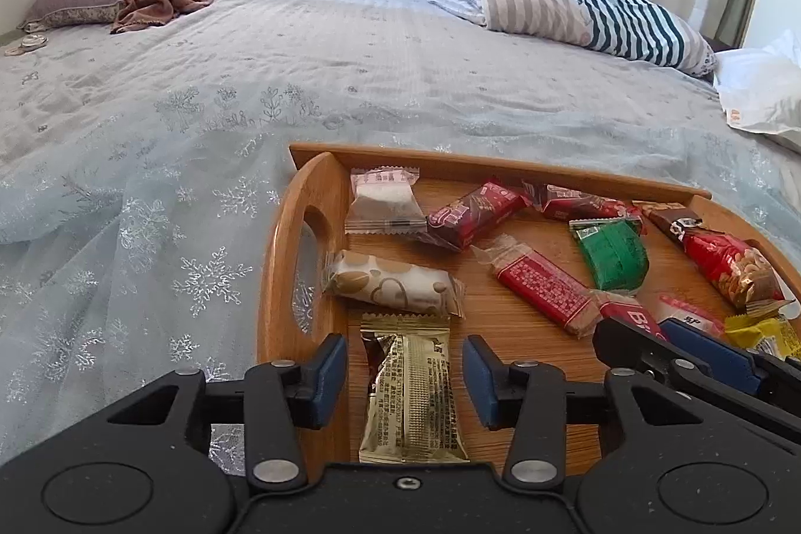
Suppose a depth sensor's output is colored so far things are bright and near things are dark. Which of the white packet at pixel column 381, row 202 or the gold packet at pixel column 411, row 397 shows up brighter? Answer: the white packet
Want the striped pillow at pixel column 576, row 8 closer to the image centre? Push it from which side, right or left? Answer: right
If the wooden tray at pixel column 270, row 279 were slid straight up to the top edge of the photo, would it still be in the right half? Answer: no
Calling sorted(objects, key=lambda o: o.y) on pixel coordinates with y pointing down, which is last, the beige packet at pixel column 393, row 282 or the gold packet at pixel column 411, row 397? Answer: the gold packet
